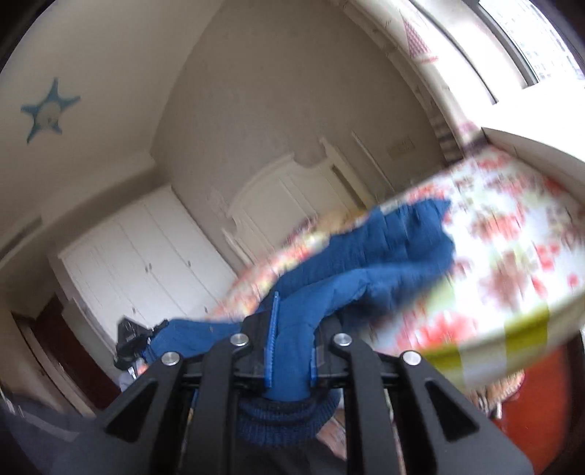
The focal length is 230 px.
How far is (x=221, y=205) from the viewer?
7.783 ft

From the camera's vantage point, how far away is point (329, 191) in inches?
64.48

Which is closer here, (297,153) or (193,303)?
(297,153)

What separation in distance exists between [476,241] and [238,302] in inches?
31.25

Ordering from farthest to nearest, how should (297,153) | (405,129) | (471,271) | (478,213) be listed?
(297,153) > (405,129) > (478,213) > (471,271)

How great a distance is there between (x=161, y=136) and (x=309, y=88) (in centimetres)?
209.4

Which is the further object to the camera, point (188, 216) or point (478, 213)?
point (188, 216)

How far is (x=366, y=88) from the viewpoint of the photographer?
1.146 metres

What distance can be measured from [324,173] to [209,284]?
6.336ft

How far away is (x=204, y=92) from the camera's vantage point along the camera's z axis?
172.2 centimetres

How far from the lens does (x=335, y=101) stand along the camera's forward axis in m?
1.293

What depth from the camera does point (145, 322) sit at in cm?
198.1

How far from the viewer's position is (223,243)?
2.691m

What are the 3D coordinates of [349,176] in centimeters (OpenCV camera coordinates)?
(40.4, -44.9, 149.2)

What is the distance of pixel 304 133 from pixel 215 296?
2.108m

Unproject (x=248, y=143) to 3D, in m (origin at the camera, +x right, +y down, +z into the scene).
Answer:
(-0.366, -0.838, 1.803)

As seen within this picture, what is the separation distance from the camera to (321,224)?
1583 millimetres
